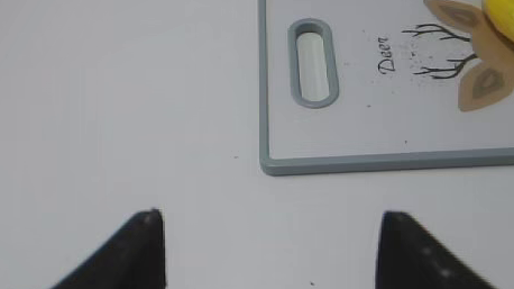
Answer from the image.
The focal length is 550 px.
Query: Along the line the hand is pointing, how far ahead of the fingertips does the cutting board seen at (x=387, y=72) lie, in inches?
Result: I'd say 13.8in.
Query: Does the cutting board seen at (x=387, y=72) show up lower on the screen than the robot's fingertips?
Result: No.
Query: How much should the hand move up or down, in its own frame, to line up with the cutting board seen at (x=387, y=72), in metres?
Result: You'd move 0.065m down.
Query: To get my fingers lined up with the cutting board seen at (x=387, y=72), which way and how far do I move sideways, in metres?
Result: Probably 0.104m right.
